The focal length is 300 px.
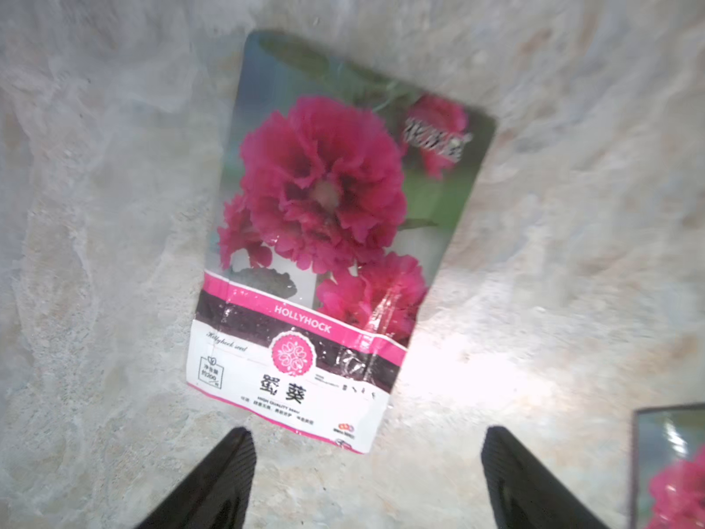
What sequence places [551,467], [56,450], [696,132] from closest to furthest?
[696,132] → [551,467] → [56,450]

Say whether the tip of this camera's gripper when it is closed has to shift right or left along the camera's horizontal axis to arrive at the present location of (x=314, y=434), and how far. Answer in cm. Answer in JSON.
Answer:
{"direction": "left", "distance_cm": 2.7}

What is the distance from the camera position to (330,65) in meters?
0.131

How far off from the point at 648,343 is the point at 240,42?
0.230 metres

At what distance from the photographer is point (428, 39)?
12.4cm

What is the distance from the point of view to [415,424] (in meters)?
0.164

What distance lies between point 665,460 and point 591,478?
0.036 m

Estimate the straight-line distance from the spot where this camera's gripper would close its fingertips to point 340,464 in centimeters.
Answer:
10.3

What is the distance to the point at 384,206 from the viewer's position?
0.138 meters

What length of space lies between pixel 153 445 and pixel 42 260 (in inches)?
4.87

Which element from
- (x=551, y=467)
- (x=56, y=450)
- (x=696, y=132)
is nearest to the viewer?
(x=696, y=132)

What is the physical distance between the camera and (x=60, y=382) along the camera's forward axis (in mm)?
197

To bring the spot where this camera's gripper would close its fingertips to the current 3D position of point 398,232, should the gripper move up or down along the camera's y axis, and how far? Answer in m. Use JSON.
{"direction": "up", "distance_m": 0.066}

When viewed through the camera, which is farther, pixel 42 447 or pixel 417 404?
pixel 42 447

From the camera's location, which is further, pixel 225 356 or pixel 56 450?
pixel 56 450

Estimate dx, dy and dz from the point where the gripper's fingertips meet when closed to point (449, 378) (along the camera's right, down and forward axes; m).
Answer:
(0.047, 0.005, 0.060)

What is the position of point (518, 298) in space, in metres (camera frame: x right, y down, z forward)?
(0.081, 0.016, 0.140)

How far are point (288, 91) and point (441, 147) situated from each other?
73 mm

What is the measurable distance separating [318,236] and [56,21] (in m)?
0.151

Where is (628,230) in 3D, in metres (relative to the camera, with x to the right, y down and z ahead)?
(0.123, -0.014, 0.127)

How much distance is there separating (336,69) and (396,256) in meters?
0.082

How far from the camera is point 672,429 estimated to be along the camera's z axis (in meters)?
0.141

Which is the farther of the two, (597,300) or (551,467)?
(551,467)

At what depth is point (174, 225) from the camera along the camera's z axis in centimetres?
15.9

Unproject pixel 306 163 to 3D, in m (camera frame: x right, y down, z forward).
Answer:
(-0.021, -0.044, 0.140)

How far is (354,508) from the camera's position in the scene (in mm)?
185

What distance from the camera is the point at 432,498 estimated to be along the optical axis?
0.571ft
